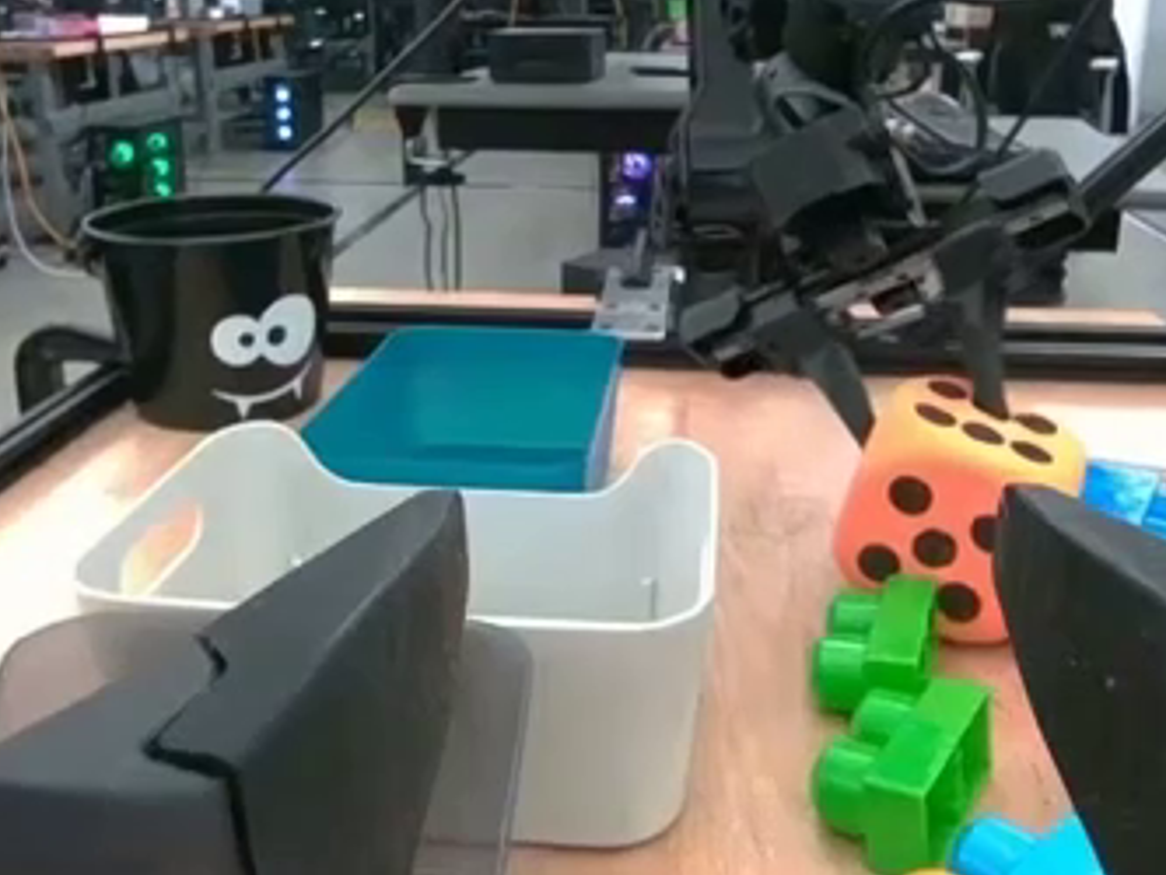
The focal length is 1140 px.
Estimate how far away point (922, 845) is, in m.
0.32
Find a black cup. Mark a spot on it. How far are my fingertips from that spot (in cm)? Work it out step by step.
Where the fingertips would meet: pixel (723, 527), depth ~ 11.0 cm
Black cup: pixel (208, 264), depth ~ 55.1 cm
Forward = object depth - fingertip depth = 55.1 - 11.0 = 44.1 cm
Right of the fingertips ~ -20.9 cm
Down from the fingertips ~ -5.0 cm
Straight-line distance = sqrt(forward**2 + right**2 + down**2) = sqrt(44.1**2 + (-20.9)**2 + (-5.0)**2) = 49.1 cm
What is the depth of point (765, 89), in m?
0.51
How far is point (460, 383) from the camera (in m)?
0.60
